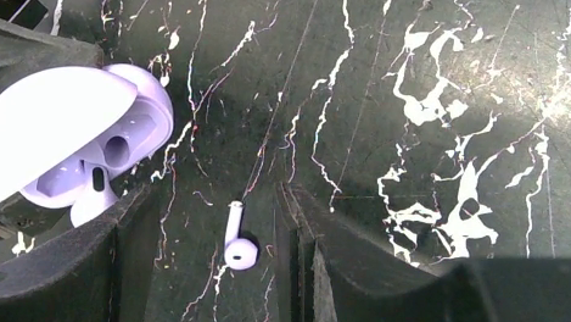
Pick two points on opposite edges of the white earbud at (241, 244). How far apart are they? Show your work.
Physical size ≈ 3.3 cm
Edge pixels: (241, 201), (241, 270)
Size in the image = 270 − 201 = 69 px
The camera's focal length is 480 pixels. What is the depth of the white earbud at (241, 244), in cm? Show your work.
Distance = focal length × physical size ÷ size in the image = 480 × 3.3 ÷ 69 = 23.0 cm
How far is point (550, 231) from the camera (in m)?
0.184
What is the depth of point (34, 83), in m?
0.112
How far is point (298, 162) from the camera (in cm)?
23.0
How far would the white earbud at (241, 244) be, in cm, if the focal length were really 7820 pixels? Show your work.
Distance = focal length × physical size ÷ size in the image = 7820 × 3.3 ÷ 69 = 374.0 cm
